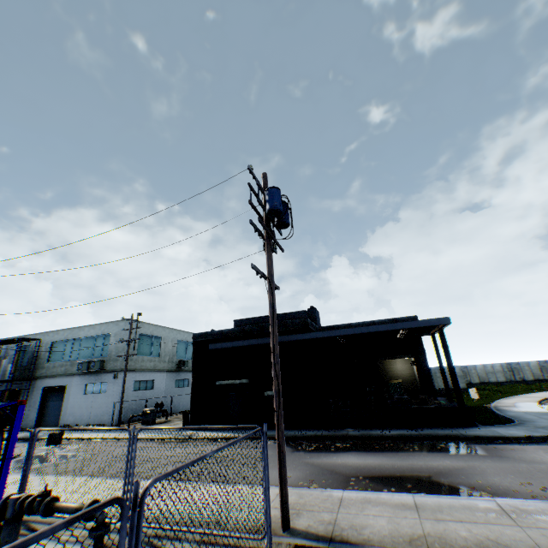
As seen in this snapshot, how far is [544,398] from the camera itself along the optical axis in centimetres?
2561

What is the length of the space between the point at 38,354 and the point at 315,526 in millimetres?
36573

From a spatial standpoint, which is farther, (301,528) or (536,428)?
(536,428)

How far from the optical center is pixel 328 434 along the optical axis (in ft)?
51.8

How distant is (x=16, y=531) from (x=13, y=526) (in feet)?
0.41

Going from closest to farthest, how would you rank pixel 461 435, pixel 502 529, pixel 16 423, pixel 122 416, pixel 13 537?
pixel 13 537 < pixel 502 529 < pixel 16 423 < pixel 461 435 < pixel 122 416

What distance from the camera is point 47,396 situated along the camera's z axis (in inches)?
1164

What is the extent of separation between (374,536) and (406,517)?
3.85ft

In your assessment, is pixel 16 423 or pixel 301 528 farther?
pixel 16 423

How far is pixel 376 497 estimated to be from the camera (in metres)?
7.41

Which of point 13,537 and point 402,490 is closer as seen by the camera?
point 13,537

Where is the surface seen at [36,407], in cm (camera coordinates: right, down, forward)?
(-2534, 1420, 2922)

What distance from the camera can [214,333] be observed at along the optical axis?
878 inches

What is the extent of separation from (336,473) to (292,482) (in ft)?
5.73

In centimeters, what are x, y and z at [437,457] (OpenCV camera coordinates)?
(658, 740, 1105)

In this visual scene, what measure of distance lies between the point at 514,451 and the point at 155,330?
31.5m

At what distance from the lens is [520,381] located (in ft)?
142

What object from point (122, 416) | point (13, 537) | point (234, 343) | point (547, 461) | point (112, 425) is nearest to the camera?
point (13, 537)

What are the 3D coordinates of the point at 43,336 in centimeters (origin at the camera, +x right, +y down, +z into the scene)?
(-2711, 729, 3219)

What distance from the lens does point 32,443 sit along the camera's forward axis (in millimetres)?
8203

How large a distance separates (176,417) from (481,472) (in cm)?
2820

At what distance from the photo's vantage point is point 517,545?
5070 mm

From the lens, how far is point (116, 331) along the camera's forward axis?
28.7 meters
